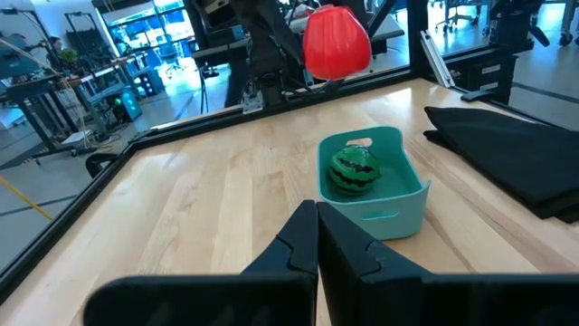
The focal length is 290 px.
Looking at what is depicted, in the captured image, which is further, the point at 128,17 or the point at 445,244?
the point at 128,17

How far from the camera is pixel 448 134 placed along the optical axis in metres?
0.399

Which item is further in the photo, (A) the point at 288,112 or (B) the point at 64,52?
(B) the point at 64,52

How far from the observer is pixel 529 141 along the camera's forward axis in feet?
1.162

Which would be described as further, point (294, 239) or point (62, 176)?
point (62, 176)

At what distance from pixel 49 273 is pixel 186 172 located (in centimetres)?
24.2

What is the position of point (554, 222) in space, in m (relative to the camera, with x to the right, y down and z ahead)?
(0.236, 0.051, 0.260)

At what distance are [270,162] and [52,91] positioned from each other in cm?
442.0

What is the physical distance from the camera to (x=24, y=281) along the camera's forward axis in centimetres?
36.7

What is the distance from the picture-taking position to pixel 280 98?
725 mm

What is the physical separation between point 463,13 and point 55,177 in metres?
5.777

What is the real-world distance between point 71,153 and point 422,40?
4636 millimetres

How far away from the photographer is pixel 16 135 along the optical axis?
4298 mm

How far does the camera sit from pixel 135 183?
1.818 ft

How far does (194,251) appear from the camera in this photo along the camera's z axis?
34.3cm

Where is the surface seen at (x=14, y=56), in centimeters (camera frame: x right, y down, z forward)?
(-325.7, -128.4, 341.7)

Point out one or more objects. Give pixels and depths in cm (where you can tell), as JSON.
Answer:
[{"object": "striped green ball", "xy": [353, 169], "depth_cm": 33.8}, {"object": "tub", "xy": [372, 194]}]

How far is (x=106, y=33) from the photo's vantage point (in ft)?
13.454
